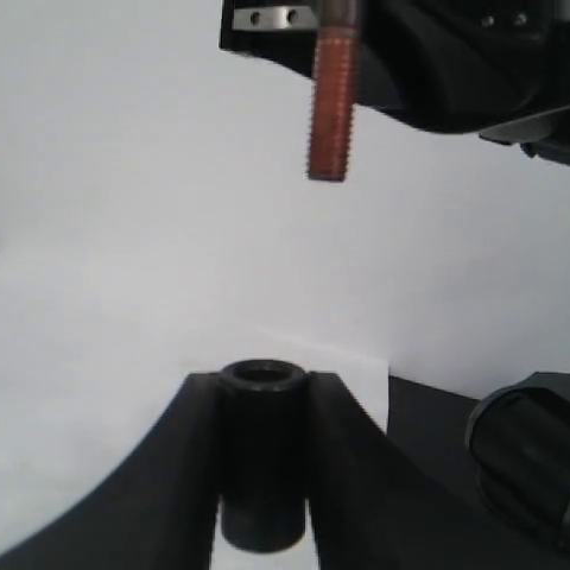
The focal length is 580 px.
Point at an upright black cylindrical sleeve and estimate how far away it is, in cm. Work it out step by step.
Position in the image: (259, 474)
Edge pixels: (222, 456), (306, 456)
Apparent size = 306 - 222 = 84 px
Real size ≈ 1.5 cm
Depth = focal length · real size / apparent size = 580 · 1.5 / 84 = 10.4 cm
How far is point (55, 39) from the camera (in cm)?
72.6
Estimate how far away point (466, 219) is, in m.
0.671
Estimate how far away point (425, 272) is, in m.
0.700
